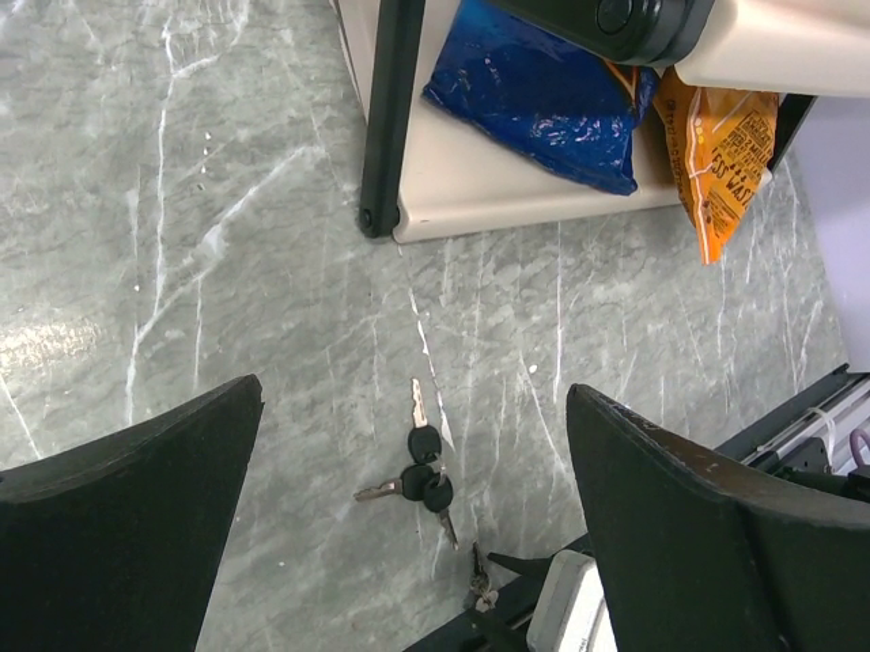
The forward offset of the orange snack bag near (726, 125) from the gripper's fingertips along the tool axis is 0.343 m.
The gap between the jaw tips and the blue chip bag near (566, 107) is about 0.281 m.
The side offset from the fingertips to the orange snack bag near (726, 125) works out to 0.252 m right.
